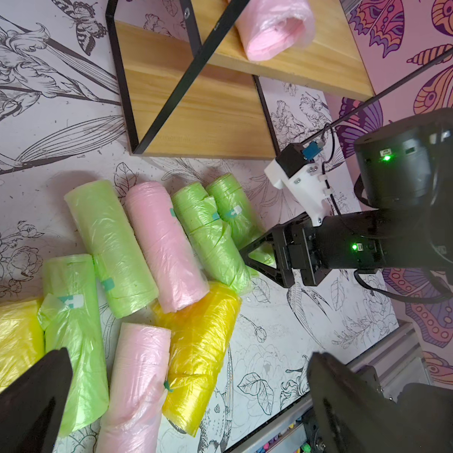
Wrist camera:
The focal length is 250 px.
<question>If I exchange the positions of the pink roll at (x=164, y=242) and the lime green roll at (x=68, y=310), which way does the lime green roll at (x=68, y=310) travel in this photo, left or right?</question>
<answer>right</answer>
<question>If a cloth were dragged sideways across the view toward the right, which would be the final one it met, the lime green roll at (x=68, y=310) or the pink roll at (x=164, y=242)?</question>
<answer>the pink roll</answer>
